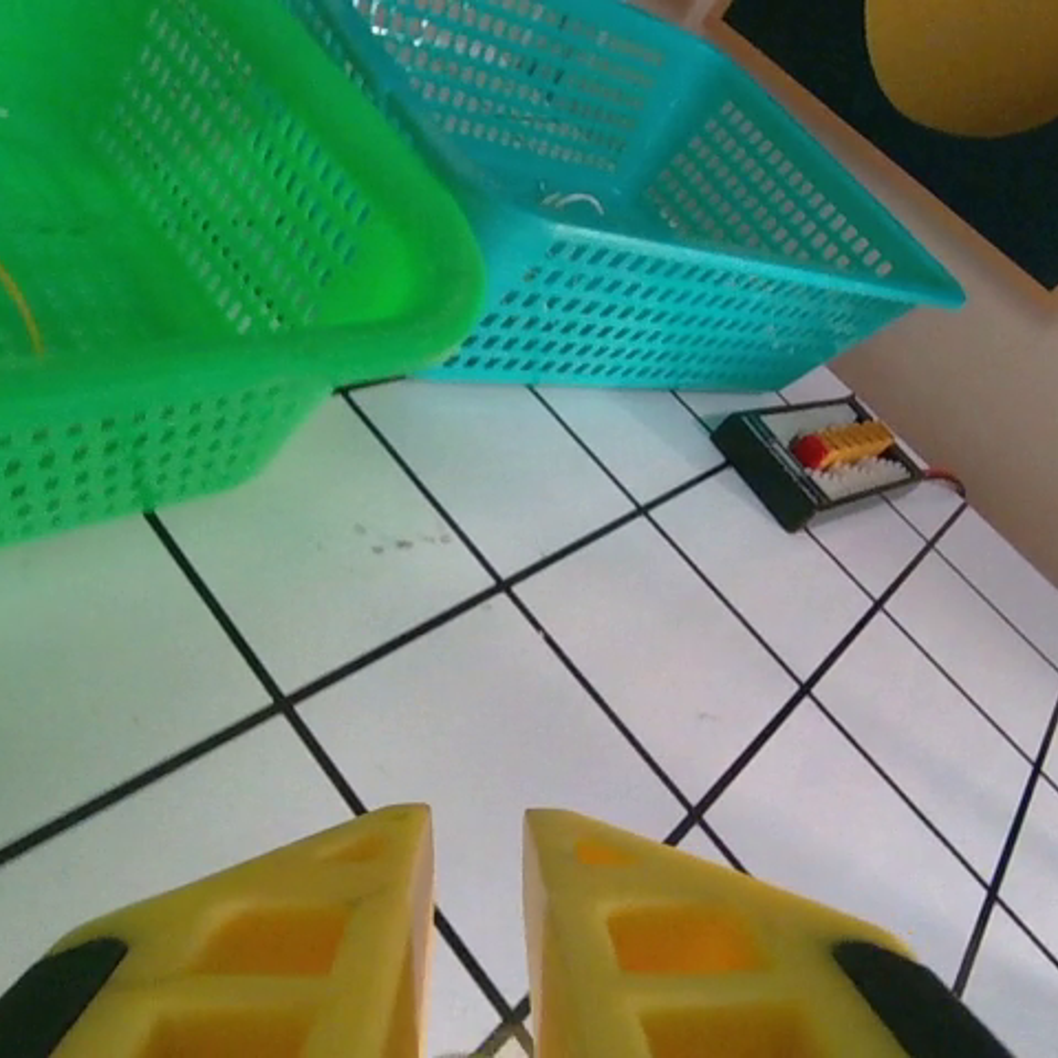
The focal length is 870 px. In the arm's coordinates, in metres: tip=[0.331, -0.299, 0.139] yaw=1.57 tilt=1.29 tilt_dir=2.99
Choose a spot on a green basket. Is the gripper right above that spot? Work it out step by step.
Green basket: at (203, 373)
Spot straight below the gripper: below the image
Offset right in the image ≈ -0.044 m
Offset up in the image ≈ 0.098 m
Image right, in the arm's axes = (cos(yaw), sin(yaw)) = (cos(1.57), sin(1.57)) = (0.001, 1.000)
Image up, in the arm's axes = (-sin(yaw), cos(yaw)) = (-1.000, 0.001)
Move = offset right × image right + offset up × image up = -0.044 × (0.001, 1.000) + 0.098 × (-1.000, 0.001) = (-0.098, -0.044) m
New position = tip + move = (0.331, -0.299) + (-0.098, -0.044) = (0.233, -0.343) m
Length of the move = √((-0.098)² + (-0.044)²) = 0.107 m
Lined up (within 0.02 m)? 0.107 ≥ 0.02, so no
